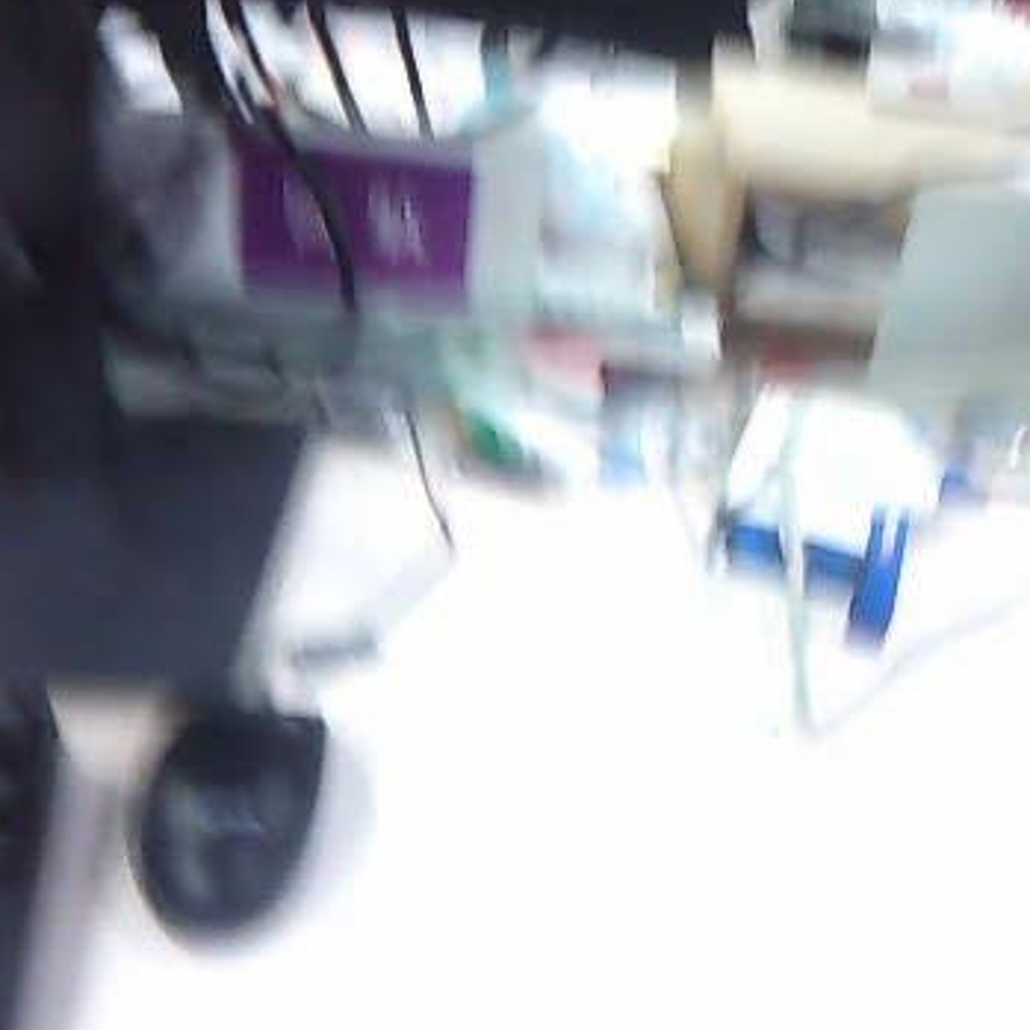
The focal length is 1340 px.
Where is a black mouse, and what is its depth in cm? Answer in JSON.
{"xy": [222, 821], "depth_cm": 44.5}
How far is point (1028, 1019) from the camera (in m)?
0.478
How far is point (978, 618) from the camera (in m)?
0.675
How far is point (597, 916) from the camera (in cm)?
48.1
